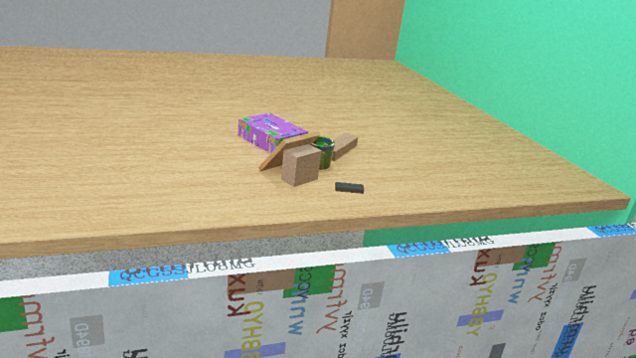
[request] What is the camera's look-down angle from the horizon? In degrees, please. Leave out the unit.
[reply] 26
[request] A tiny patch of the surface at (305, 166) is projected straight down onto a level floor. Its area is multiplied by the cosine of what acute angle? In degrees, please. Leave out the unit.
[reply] 90
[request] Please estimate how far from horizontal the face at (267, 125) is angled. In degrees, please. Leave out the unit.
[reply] 0
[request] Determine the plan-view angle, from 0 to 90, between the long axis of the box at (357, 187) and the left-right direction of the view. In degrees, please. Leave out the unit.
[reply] 1
